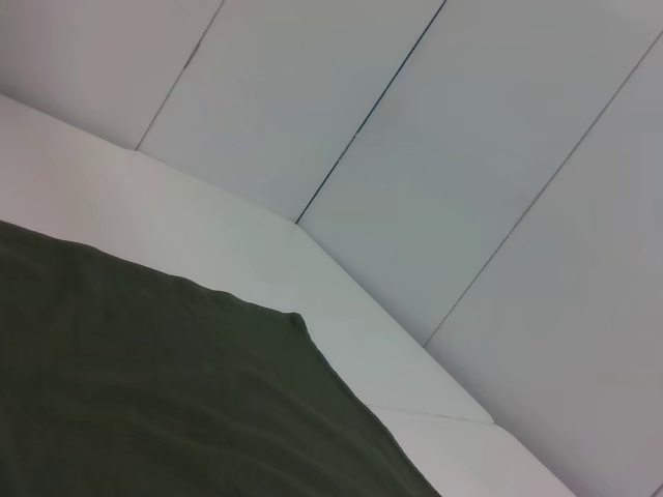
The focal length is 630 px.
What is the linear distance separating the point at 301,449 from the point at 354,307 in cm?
52.7

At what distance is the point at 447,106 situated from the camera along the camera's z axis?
1164 millimetres

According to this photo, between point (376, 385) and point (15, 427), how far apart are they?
474mm

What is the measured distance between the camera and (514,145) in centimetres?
106.7

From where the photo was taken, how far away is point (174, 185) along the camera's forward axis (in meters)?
0.976

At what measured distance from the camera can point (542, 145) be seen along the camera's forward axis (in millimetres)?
1038

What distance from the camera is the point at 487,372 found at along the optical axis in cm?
100.8

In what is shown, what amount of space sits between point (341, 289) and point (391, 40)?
492 mm

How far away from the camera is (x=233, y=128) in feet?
3.610

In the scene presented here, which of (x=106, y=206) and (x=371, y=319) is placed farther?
(x=371, y=319)

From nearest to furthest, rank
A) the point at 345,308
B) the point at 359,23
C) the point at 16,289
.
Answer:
the point at 16,289 < the point at 345,308 < the point at 359,23

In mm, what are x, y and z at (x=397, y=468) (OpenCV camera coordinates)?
(64, 191, 560)

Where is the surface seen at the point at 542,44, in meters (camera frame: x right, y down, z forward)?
(0.367, -0.353, 1.076)

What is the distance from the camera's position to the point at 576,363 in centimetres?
92.9

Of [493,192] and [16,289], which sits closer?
[16,289]

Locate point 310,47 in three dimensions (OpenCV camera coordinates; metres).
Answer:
(-0.025, -0.358, 1.101)

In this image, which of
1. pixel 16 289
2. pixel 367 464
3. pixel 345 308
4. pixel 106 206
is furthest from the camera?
pixel 345 308

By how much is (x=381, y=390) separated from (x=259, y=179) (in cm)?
57.6

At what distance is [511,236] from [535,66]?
29.5cm

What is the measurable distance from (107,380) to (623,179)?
0.813 meters

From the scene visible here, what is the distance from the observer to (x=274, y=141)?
116.7 centimetres

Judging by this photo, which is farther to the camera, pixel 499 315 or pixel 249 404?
pixel 499 315

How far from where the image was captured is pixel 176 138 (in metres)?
1.045
